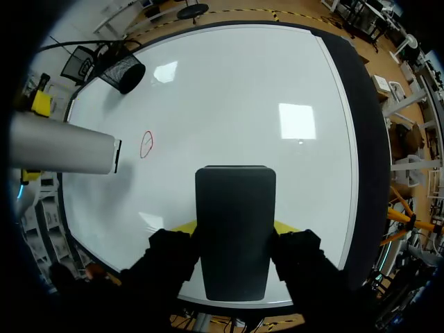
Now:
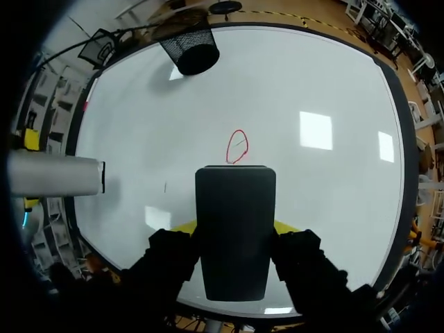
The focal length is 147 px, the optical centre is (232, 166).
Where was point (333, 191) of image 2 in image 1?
hidden
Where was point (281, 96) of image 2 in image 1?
[179, 95]
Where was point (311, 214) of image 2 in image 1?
hidden
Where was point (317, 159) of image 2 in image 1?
[207, 144]
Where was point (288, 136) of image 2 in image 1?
[181, 128]
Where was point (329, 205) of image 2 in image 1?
hidden
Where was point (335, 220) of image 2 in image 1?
hidden
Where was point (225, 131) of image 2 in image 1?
[140, 134]
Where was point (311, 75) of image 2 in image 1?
[213, 67]
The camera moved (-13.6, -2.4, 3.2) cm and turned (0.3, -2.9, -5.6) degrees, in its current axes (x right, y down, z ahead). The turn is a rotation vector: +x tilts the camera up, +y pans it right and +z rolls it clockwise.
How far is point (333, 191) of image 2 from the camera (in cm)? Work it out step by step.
In image 1: hidden, so can't triangulate
Depth: about 16.5 cm
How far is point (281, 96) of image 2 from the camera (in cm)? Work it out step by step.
In image 1: (179, 95)
Lens distortion: too large to triangulate
Depth: about 18.6 cm
